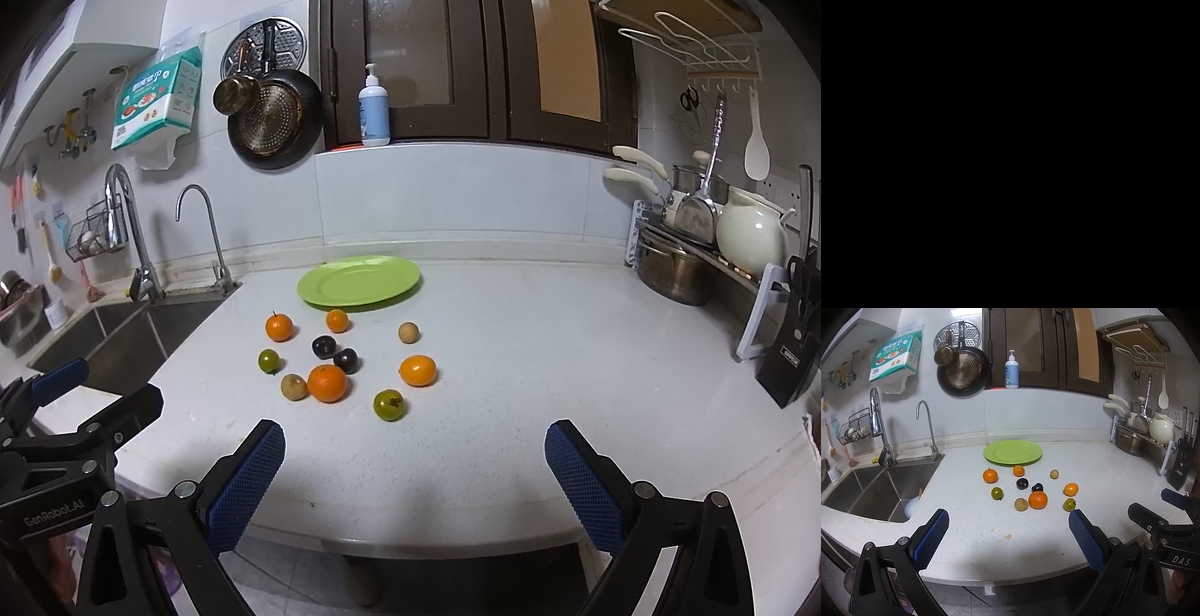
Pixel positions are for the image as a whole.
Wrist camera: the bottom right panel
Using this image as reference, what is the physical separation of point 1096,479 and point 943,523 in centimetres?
43.7

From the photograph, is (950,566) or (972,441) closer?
(950,566)

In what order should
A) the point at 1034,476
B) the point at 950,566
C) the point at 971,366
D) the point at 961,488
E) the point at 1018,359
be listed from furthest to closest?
1. the point at 1018,359
2. the point at 971,366
3. the point at 1034,476
4. the point at 961,488
5. the point at 950,566

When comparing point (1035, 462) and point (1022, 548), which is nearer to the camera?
point (1022, 548)

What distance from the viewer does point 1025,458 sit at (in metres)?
0.506

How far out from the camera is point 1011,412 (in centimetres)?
60.7

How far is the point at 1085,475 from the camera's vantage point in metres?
0.413

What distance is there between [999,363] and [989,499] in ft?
1.946

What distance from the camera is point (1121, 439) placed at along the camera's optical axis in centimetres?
59.1

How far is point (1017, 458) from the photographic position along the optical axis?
0.516 meters

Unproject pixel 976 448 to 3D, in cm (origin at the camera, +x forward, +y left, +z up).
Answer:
(61.9, 14.2, 8.9)

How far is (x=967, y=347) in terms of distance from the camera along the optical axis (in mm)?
413

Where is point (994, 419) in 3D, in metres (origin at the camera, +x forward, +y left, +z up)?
(0.614, 0.062, 0.219)

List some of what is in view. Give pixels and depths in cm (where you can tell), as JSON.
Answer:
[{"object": "pot", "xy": [1129, 444], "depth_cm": 54.8}, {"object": "empty green plate", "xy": [1013, 452], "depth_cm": 56.0}, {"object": "soap bottle", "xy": [1012, 370], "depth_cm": 51.5}, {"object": "steel sink", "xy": [877, 490]}]

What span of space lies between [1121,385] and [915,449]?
1182 mm

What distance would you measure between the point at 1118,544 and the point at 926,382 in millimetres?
736

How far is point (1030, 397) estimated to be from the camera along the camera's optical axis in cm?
57.9

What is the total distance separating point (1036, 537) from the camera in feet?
0.792
